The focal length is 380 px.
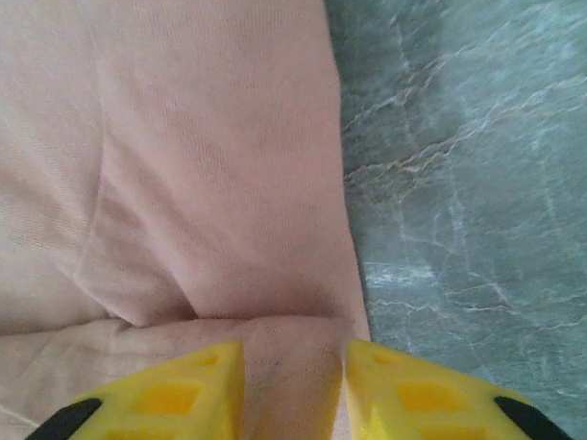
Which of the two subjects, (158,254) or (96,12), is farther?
(158,254)

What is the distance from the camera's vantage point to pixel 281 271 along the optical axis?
0.369ft

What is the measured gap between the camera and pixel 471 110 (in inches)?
3.78

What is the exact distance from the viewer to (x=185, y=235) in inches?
4.30

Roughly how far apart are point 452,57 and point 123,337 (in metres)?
0.131

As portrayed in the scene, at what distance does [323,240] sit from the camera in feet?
0.359

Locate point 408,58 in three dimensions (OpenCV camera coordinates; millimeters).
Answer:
(29, -41, 94)

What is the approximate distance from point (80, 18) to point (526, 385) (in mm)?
179

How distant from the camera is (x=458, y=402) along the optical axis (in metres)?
0.065

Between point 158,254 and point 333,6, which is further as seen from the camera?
point 158,254

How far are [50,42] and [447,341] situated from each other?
5.91 inches

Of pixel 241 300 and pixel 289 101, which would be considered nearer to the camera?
pixel 289 101

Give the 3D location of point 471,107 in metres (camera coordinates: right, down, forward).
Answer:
(0.046, -0.029, 0.096)

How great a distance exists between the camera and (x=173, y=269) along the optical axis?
117 millimetres

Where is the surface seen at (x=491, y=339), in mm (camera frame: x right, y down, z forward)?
(68, 41, 128)

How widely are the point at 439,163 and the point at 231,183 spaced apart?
58 millimetres

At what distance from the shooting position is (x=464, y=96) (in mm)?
95

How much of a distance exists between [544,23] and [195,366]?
0.355 feet

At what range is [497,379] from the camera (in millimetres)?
136

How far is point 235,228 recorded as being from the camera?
106 millimetres

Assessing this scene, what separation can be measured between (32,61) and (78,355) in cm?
9.5
